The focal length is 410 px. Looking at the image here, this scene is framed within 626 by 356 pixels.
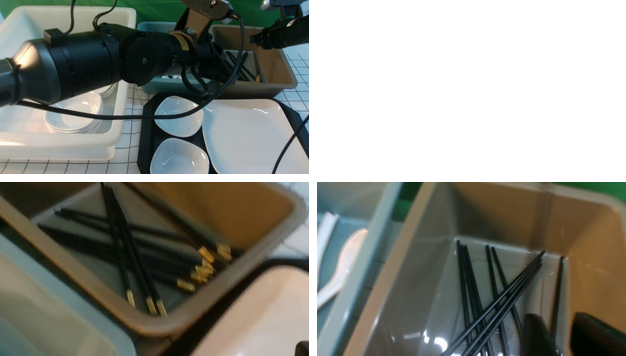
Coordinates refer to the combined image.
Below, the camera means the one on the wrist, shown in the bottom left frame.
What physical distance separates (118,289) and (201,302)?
0.136 metres

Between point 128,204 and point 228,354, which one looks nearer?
point 228,354

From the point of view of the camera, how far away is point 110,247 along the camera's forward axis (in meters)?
0.472

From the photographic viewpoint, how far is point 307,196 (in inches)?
21.25

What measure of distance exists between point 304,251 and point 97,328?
0.286 m

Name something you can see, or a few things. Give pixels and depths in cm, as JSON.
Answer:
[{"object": "blue tub", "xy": [14, 251], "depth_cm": 35.2}]

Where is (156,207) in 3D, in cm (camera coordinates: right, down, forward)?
(0.2, -7.8, 51.7)

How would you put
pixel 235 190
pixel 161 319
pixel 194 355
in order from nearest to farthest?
pixel 161 319 → pixel 194 355 → pixel 235 190

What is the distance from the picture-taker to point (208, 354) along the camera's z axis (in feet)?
1.219

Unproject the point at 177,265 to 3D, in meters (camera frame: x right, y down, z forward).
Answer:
(0.025, -0.005, 0.455)

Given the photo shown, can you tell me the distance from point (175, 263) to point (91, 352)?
0.168 metres

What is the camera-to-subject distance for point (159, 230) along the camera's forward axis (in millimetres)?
490

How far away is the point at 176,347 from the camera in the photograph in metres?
0.382

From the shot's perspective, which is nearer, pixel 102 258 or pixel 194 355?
pixel 194 355

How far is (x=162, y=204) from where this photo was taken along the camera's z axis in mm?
521

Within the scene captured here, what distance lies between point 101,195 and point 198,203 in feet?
0.424

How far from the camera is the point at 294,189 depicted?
1.801ft

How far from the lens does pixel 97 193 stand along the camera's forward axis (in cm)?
53.7
